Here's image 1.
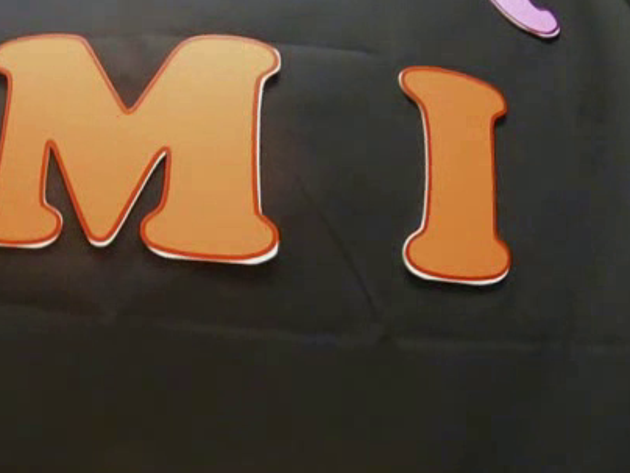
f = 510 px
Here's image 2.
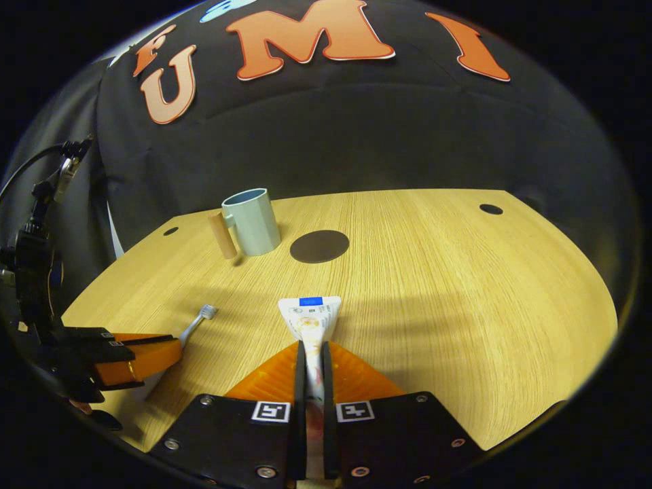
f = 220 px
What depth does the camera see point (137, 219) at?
About 614 millimetres.

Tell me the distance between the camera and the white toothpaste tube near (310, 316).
About 153 millimetres.

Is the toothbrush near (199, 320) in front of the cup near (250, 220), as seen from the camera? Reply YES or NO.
YES.

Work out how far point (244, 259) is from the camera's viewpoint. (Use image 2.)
About 323 millimetres.

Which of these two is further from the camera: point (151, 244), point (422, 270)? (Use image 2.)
Point (151, 244).

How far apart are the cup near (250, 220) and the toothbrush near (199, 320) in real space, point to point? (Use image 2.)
About 167 millimetres.

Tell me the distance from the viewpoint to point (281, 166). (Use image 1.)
About 538 millimetres.

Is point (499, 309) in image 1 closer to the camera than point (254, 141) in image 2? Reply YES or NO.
NO.

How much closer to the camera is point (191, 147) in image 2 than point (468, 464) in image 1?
99 millimetres.

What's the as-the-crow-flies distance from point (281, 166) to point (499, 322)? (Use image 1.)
About 336 millimetres.

